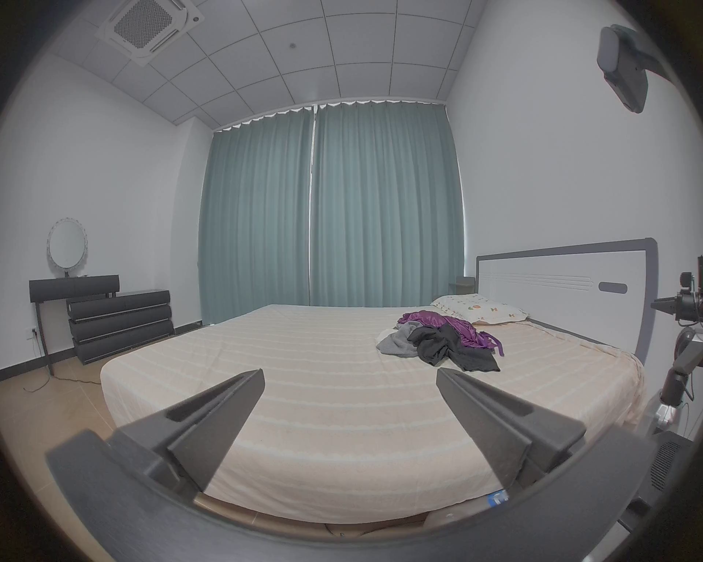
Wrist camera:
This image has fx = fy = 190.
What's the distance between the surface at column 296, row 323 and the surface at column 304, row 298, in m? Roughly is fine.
0.94 m
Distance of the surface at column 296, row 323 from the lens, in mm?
1126 mm
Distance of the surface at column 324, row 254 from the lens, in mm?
2000 mm
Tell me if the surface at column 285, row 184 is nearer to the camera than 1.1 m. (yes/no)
No
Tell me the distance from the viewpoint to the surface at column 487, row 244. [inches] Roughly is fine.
56 in
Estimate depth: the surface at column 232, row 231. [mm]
2085 mm
